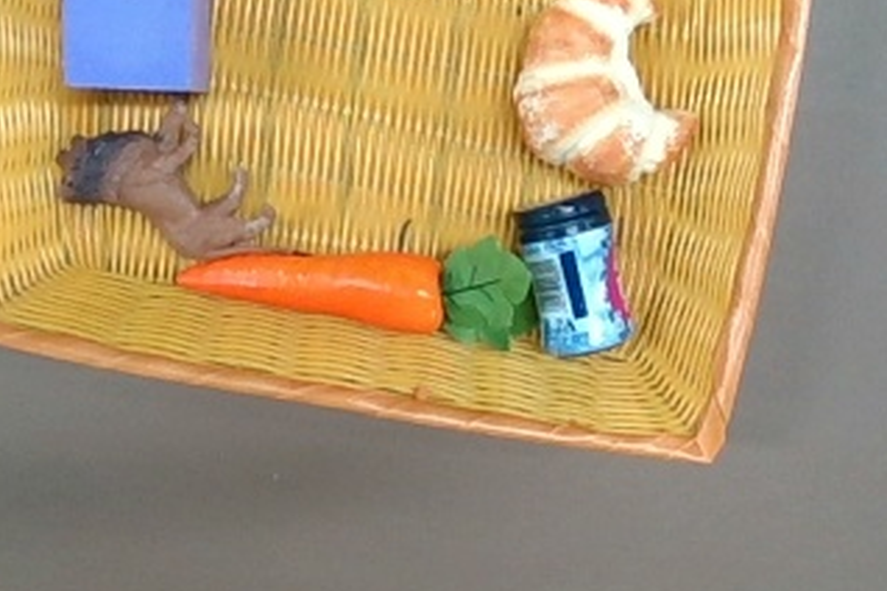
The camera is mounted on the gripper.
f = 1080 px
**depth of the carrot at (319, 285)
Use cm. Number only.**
56.1

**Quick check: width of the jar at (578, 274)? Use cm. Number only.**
4.2

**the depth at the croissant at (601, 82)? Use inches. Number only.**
20.5

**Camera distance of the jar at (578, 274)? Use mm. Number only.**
538

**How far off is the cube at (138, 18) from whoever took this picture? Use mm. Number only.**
501

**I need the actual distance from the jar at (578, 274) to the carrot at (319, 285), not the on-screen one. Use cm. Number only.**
13.3

